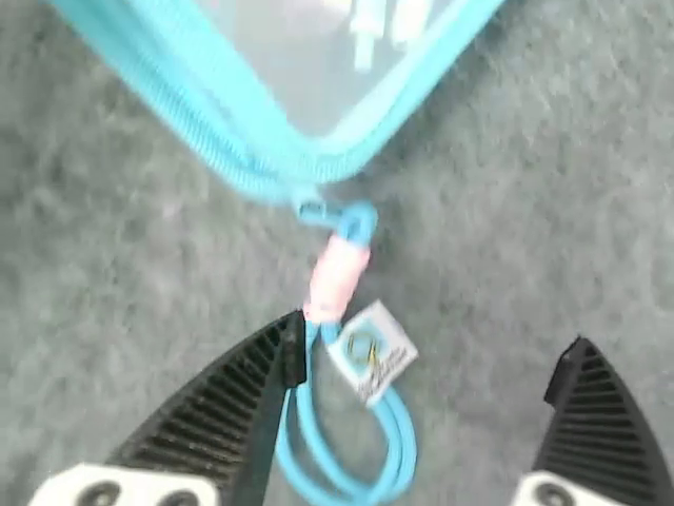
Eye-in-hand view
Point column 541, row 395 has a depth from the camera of 20.0 centimeters.
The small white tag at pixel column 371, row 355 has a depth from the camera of 19.1 centimeters.
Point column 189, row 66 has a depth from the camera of 11.1 centimeters.
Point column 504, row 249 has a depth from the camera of 19.7 centimeters.
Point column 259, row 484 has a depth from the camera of 9.3 centimeters.
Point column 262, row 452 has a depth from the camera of 9.6 centimeters.
